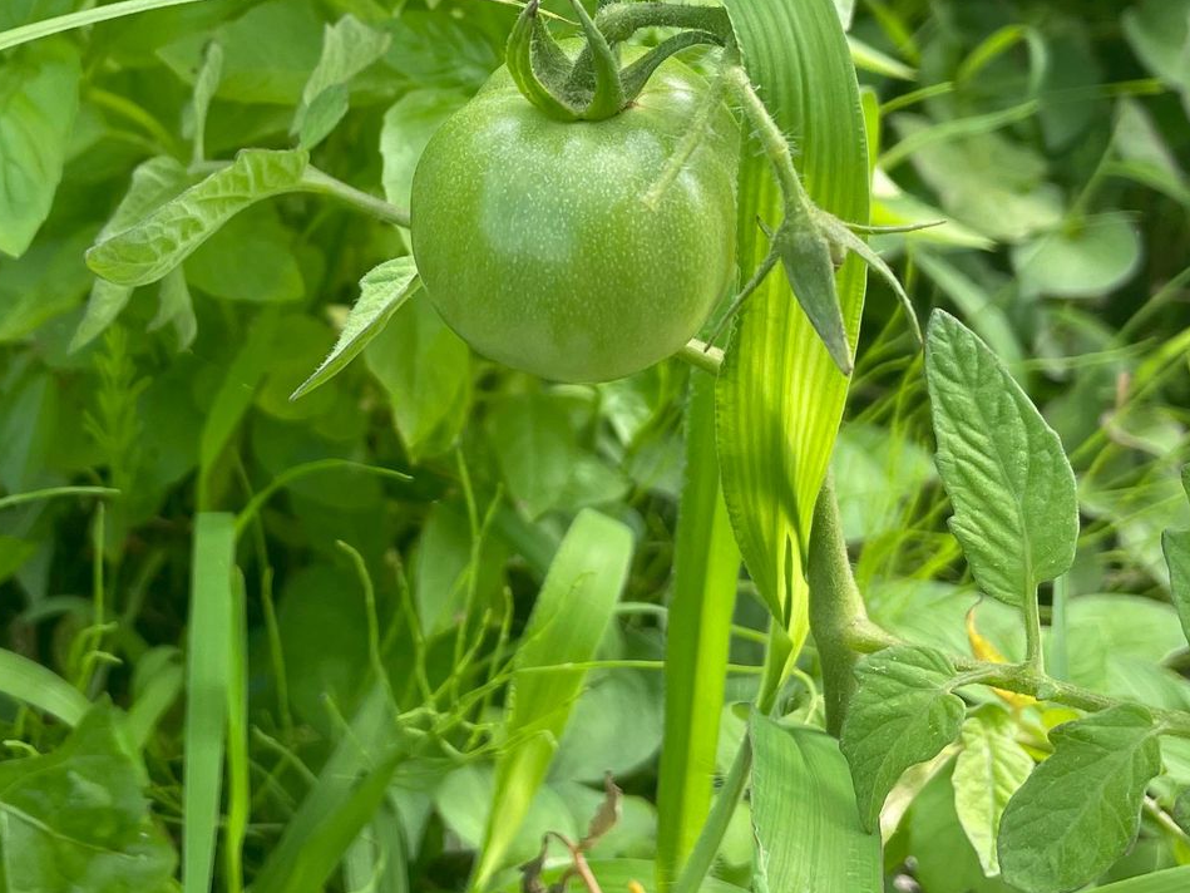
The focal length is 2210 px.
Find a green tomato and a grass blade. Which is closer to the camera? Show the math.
Green tomato: at (579, 228), depth ≈ 31.0 cm
Grass blade: at (205, 768), depth ≈ 42.9 cm
Depths: 31.0 < 42.9
Closer: green tomato
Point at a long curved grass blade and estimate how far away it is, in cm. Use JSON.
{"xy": [834, 174], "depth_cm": 33.7}
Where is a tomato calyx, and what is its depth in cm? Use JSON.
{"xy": [600, 43], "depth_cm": 31.0}
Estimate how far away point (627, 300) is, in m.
0.313
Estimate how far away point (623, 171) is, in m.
0.312
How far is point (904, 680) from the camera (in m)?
0.340
